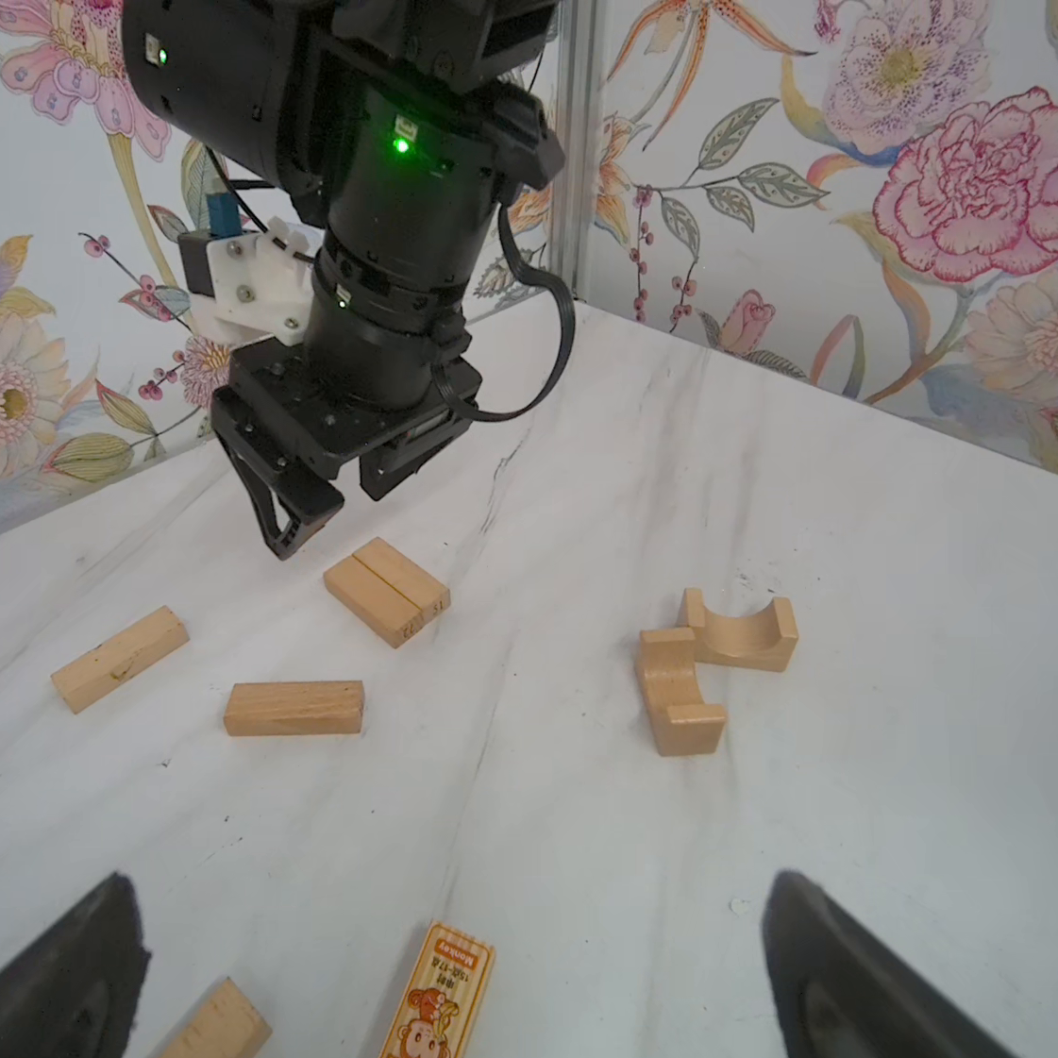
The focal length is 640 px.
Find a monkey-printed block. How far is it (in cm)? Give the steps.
Position in the image: (422, 1051)
Opposite edges: (397, 1011), (467, 1037)
Size in the image = sqrt((467 - 397)^2 + (1037 - 1011)^2) = 75 px
True size: about 2.8 cm
Depth = focal length * true size / size in the image = 640 * 2.8 / 75 = 23.9 cm
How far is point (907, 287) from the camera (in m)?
0.583
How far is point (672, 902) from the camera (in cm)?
28.9
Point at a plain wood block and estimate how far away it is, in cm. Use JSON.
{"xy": [372, 599], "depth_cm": 41.4}
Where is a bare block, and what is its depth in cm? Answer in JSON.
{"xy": [152, 639], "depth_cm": 40.1}
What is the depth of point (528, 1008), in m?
0.262
